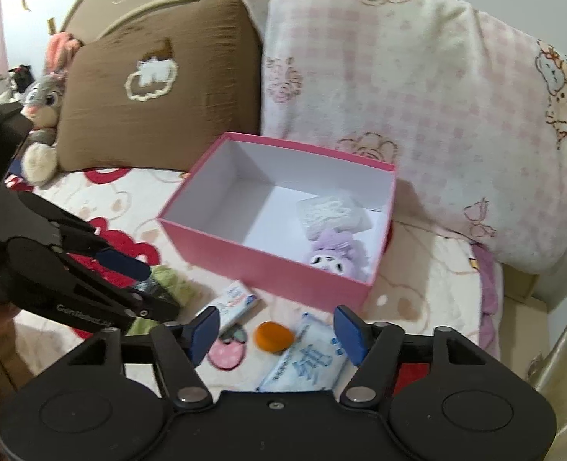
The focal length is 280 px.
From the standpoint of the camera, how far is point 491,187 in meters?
0.349

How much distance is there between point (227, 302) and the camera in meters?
0.378

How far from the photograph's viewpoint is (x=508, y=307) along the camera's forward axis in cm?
56.9

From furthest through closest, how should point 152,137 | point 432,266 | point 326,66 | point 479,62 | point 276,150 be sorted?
point 152,137
point 276,150
point 432,266
point 326,66
point 479,62

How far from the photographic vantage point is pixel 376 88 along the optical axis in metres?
0.353

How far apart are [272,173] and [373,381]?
18.49 inches

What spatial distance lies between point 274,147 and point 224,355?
0.329 metres

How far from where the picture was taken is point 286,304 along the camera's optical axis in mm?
391

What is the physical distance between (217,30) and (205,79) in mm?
92

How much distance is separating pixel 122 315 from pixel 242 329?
253 mm

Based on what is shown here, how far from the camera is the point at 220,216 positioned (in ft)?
1.627

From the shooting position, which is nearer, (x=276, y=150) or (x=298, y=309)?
(x=298, y=309)

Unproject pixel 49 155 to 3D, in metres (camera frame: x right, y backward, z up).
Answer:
(-0.663, -0.585, 0.228)

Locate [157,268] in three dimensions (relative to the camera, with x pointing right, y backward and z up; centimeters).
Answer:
(-17.5, -36.6, -5.2)

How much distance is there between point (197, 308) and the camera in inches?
15.51

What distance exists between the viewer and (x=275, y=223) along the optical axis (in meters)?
0.477

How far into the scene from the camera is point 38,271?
0.104 m

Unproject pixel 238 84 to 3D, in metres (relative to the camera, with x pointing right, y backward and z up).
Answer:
(-0.075, -0.436, 0.250)

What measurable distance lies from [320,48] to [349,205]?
0.837 feet

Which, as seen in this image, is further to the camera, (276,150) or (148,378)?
(276,150)

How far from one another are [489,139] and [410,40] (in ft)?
0.575

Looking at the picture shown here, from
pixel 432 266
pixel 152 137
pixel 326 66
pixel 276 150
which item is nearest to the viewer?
pixel 326 66
